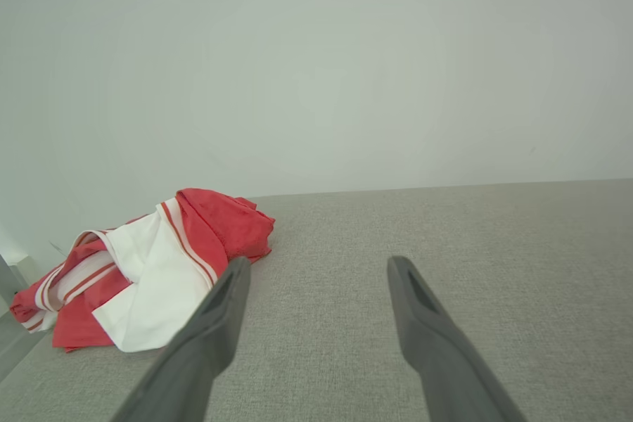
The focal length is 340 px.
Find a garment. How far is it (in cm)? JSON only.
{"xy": [119, 296], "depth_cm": 26.9}
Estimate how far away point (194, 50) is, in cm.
57.9
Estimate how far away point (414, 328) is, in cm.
8.6
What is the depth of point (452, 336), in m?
0.078
